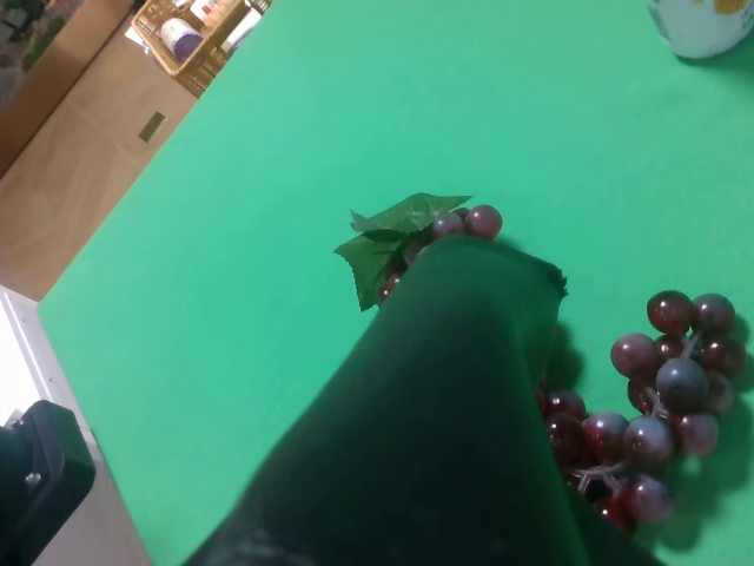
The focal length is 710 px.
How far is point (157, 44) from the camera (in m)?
1.262
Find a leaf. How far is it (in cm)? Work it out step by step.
Position in the image: (415, 212)
Edge pixels: (355, 229), (469, 198)
Size in the image = sqrt((469 - 355)^2 + (229 - 198)^2) = 118 px
Physical size ≈ 6.4 cm
Distance from the camera = focal length * physical size / size in the image = 710 * 6.4 / 118 = 38.5 cm
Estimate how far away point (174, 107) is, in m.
2.253
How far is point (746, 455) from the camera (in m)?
0.277
